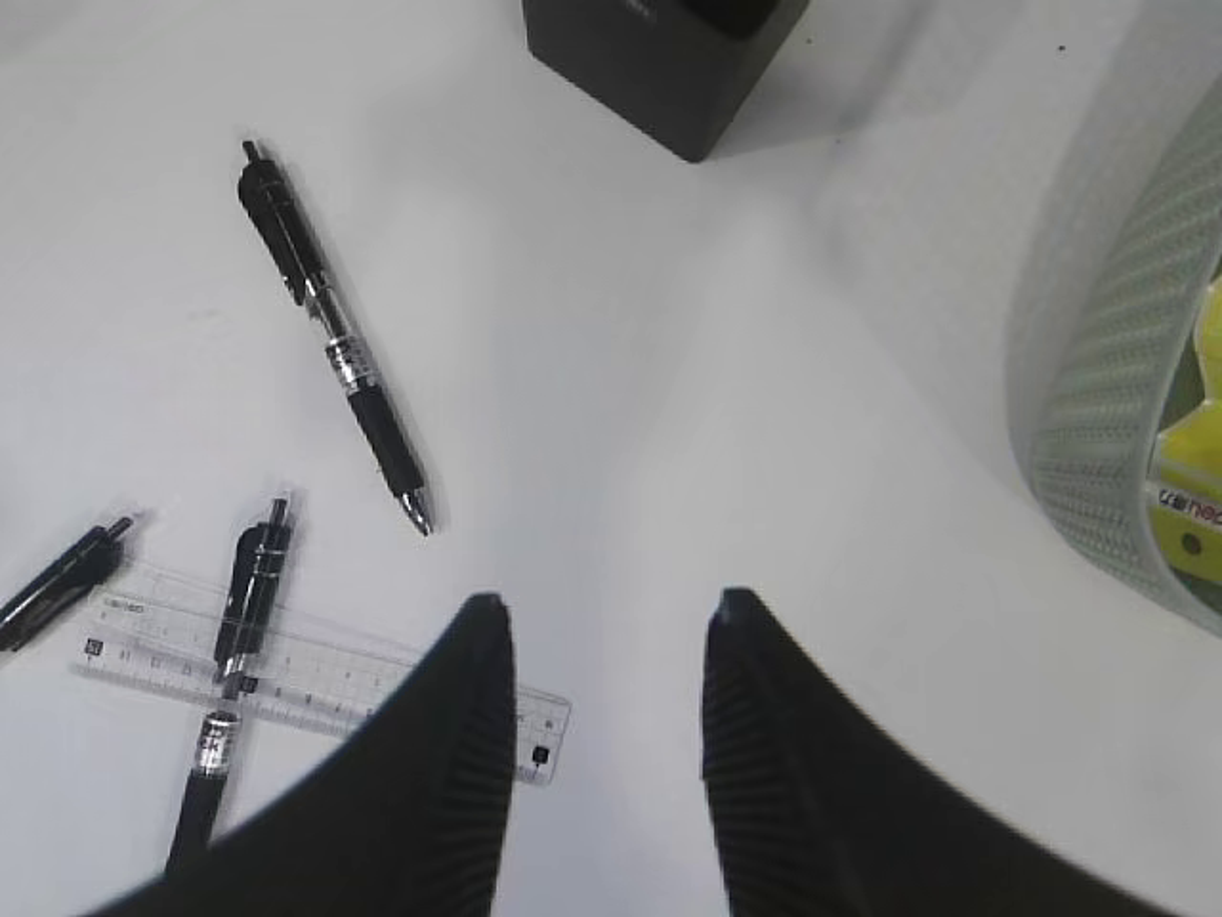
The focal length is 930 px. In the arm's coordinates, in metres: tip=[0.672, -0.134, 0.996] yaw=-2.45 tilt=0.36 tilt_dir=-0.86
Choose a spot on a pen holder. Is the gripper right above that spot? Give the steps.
Pen holder: at (673, 65)
Going straight down, the gripper lands at: (598, 460)
Gap right in the picture ~ 0.022 m
Gap up in the picture ~ 0.116 m
Picture right, in the arm's axes = (cos(yaw), sin(yaw)) = (cos(-2.45), sin(-2.45)) = (-0.770, -0.638)
Picture up, in the arm's axes = (-sin(yaw), cos(yaw)) = (0.638, -0.770)
Move = gap right * picture right + gap up * picture up = 0.022 * (-0.770, -0.638) + 0.116 * (0.638, -0.770) = (0.057, -0.103) m
New position = tip + move = (0.672, -0.134) + (0.057, -0.103) = (0.729, -0.237) m
Length of the move = sqrt(0.057**2 + (-0.103)**2) = 0.118 m
Lined up (within 0.02 m)? 0.118 >= 0.02, so no
